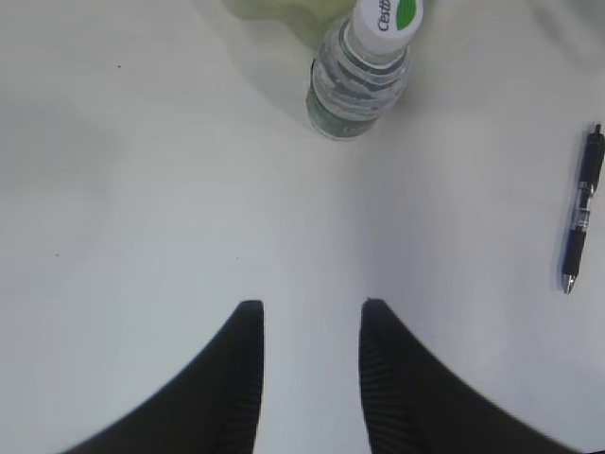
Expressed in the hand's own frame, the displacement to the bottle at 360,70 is 1.1 in to the right, 2.2 in up and 6.7 in forward.
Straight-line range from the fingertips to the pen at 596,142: 15.2 in.
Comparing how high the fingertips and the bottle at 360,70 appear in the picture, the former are lower.
